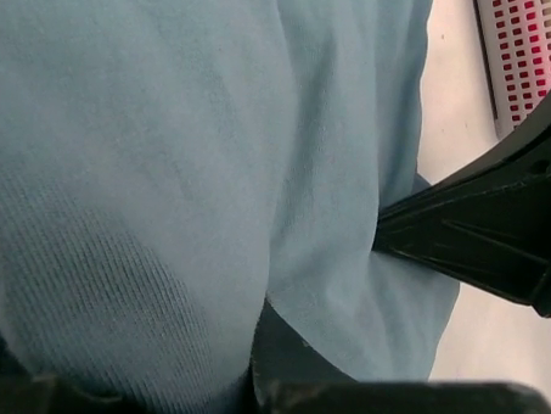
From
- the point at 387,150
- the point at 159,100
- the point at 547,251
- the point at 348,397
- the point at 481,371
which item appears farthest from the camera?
the point at 481,371

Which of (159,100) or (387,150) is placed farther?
(387,150)

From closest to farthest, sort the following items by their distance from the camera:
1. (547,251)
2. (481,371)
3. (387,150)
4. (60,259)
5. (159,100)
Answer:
(60,259) < (159,100) < (547,251) < (387,150) < (481,371)

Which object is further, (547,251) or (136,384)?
(547,251)

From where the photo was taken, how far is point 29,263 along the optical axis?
0.069 m

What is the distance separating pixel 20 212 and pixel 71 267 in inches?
0.45

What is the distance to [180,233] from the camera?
8.6 centimetres

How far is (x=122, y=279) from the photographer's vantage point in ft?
0.237

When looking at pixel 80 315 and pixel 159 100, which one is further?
pixel 159 100

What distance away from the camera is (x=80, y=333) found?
0.230ft

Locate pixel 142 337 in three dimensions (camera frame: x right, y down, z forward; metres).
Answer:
(-0.021, 0.020, 0.073)

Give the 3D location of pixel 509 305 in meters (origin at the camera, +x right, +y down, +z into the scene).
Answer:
(0.232, 0.097, 0.486)

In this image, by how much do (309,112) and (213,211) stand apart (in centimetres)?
9.4

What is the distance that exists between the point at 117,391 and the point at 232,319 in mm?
25

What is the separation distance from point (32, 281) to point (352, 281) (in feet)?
0.470

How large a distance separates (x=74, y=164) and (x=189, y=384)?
1.60 inches

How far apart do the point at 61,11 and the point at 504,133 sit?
508 mm

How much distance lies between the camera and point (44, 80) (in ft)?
0.265

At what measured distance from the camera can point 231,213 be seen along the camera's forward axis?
4.14 inches

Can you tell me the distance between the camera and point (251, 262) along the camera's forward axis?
10.2cm

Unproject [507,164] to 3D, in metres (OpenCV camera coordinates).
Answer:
(0.094, -0.017, 0.197)

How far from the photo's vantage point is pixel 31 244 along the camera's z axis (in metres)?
0.069

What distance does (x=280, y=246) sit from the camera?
162 mm
